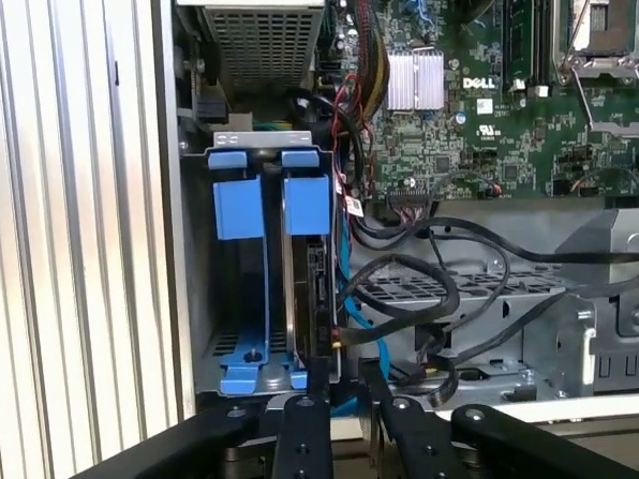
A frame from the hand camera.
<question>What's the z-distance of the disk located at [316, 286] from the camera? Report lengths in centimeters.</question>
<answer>~19.9 centimeters</answer>
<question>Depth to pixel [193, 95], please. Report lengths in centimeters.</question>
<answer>~20.0 centimeters</answer>
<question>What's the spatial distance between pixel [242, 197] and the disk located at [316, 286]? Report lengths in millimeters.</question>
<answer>~53 millimeters</answer>
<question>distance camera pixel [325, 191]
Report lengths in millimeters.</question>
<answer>~194 millimeters</answer>
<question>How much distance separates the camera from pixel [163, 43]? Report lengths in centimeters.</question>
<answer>~17.2 centimeters</answer>
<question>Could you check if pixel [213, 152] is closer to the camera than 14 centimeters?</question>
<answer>No</answer>
